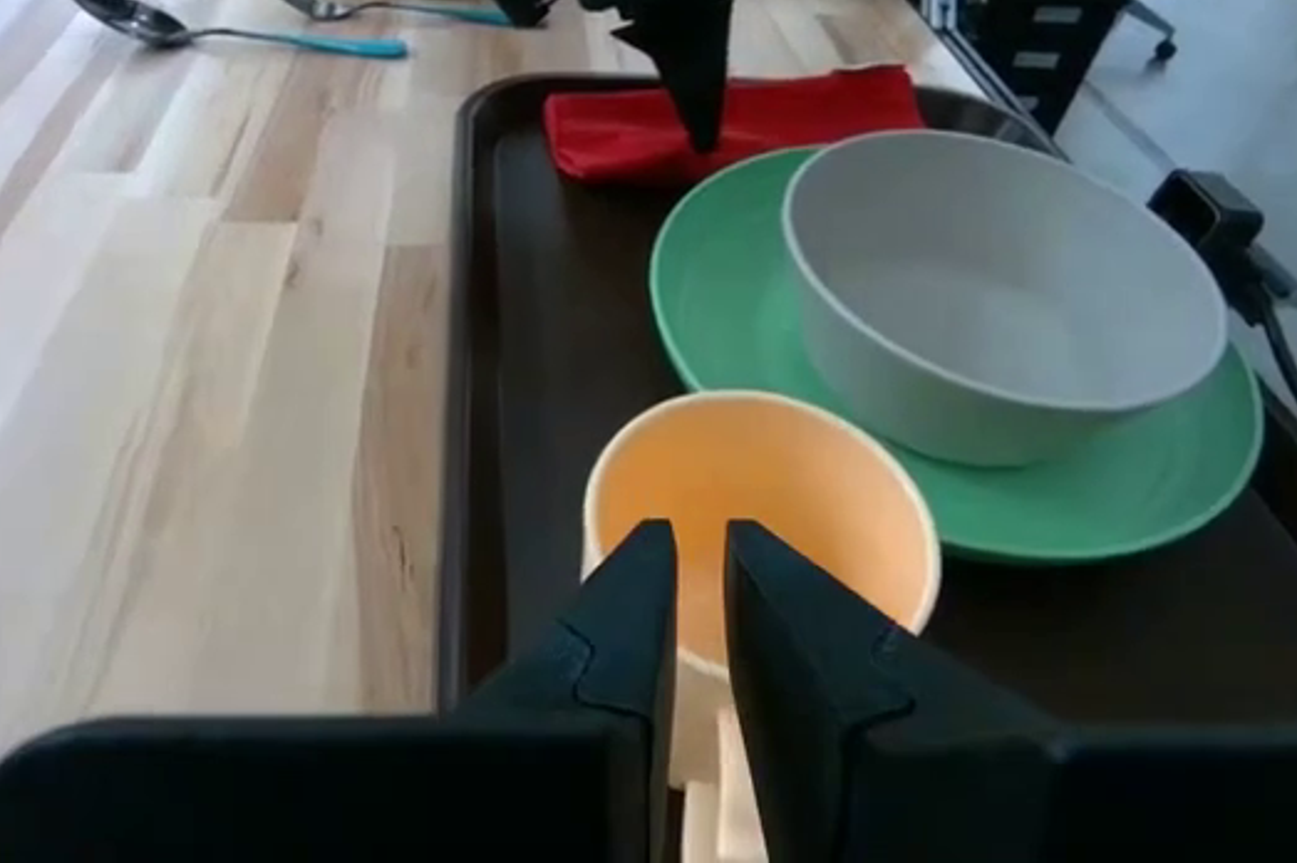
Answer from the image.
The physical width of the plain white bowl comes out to 16.2 centimeters.
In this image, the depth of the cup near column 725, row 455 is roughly 23.4 centimeters.
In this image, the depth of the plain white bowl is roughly 38.2 centimeters.
